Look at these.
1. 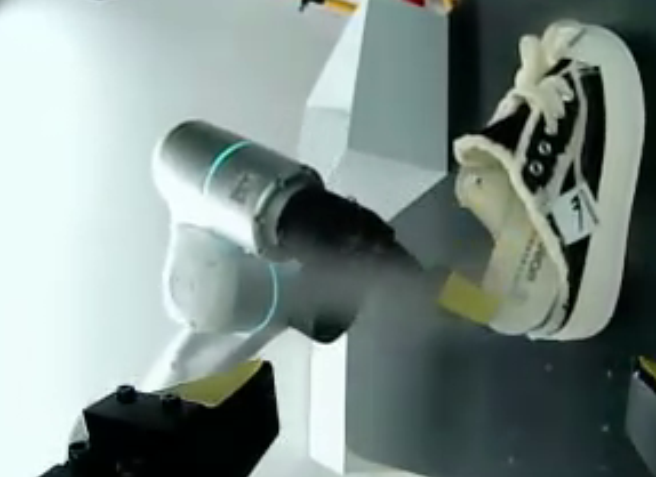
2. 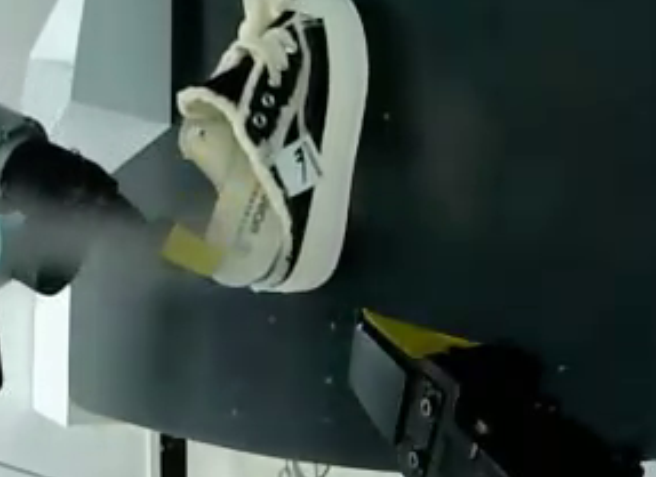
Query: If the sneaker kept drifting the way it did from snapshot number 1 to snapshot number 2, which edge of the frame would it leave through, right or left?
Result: Left.
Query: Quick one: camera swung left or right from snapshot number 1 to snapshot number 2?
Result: Right.
